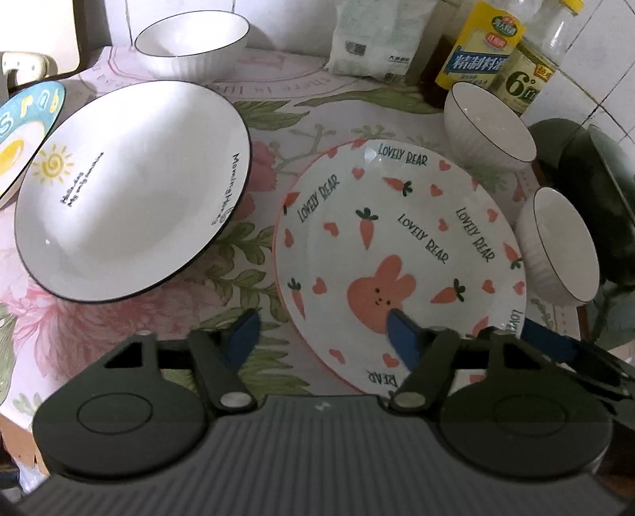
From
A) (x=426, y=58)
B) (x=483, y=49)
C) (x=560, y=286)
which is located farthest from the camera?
(x=426, y=58)

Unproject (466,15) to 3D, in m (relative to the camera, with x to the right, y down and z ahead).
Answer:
(0.168, -0.265, 0.232)

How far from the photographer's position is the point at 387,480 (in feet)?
0.12

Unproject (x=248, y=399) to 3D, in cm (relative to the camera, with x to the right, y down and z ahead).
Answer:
(-1.7, 3.6, 6.1)

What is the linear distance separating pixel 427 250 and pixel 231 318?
15.4 centimetres

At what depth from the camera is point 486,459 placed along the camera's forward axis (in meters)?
0.04

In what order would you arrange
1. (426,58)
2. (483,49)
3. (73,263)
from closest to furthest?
(73,263) < (483,49) < (426,58)

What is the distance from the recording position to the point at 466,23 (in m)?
0.22

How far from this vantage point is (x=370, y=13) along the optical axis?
23.4 centimetres

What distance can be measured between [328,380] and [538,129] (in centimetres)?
53.3

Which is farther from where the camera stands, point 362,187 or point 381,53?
point 381,53

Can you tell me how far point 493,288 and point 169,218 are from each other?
0.25 meters

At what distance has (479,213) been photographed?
0.23 meters

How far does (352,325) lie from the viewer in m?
0.18

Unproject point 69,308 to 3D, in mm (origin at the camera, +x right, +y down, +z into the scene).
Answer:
(-169, 42, 143)

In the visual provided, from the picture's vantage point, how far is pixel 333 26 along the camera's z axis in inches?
11.18

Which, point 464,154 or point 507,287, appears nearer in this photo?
point 507,287

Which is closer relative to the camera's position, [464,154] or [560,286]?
[560,286]

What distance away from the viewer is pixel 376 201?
230 millimetres

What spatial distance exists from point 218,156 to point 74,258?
0.13 meters

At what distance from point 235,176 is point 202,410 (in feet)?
0.51

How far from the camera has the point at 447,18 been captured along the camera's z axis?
0.25 metres

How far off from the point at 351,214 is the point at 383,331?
0.09 meters
